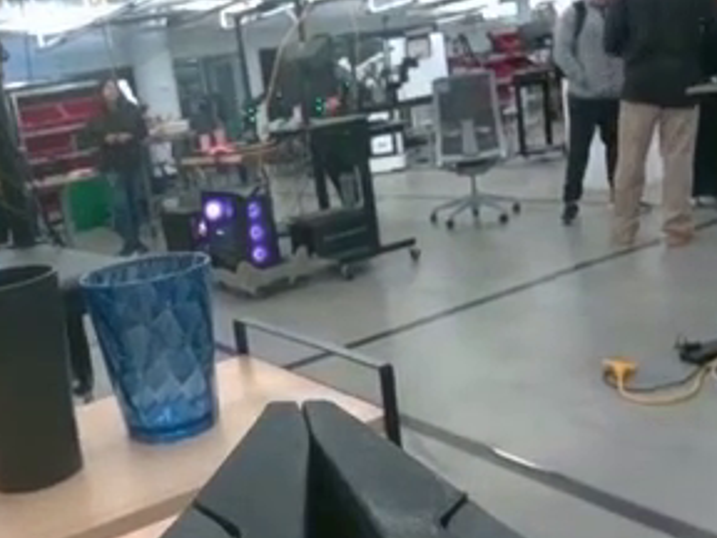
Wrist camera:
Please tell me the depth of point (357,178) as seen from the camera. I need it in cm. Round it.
I'd estimate 536 cm.
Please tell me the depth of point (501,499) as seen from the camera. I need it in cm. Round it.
I'd estimate 246 cm.
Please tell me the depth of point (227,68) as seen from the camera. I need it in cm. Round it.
I'd estimate 551 cm.
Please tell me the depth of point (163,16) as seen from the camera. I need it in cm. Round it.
I'd estimate 529 cm.
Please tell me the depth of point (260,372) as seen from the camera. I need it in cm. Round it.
I'd estimate 64 cm.
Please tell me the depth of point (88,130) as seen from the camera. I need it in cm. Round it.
I'd estimate 504 cm.
